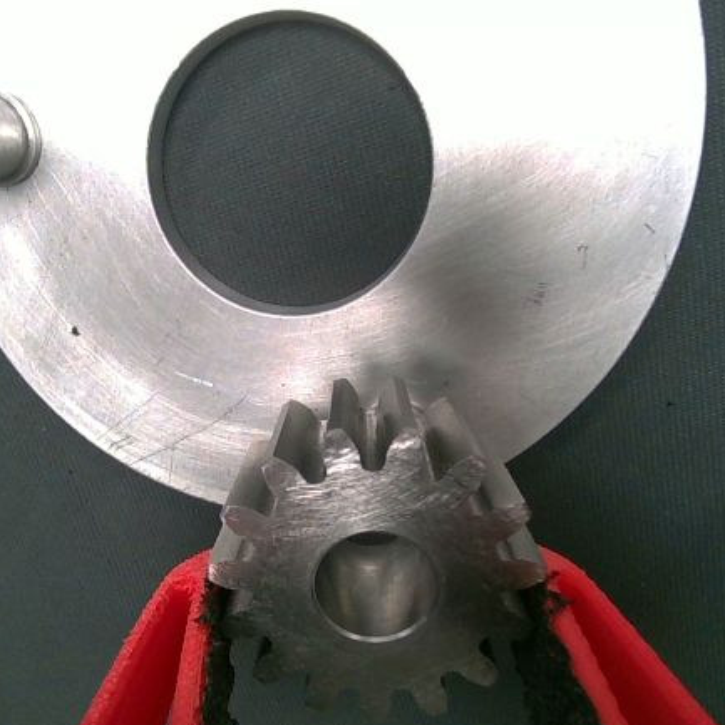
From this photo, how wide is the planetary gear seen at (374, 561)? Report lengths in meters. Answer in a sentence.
The planetary gear seen at (374, 561) is roughly 0.040 m across.
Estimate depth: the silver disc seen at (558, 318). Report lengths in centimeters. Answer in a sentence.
The camera is separated from the silver disc seen at (558, 318) by 11.5 cm.
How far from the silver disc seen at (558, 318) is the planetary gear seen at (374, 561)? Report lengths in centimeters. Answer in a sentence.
Measured point to point, the planetary gear seen at (374, 561) and the silver disc seen at (558, 318) are 5.9 cm apart.
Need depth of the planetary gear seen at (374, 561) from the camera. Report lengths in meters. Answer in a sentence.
The planetary gear seen at (374, 561) lies at roughly 0.086 m from the camera.
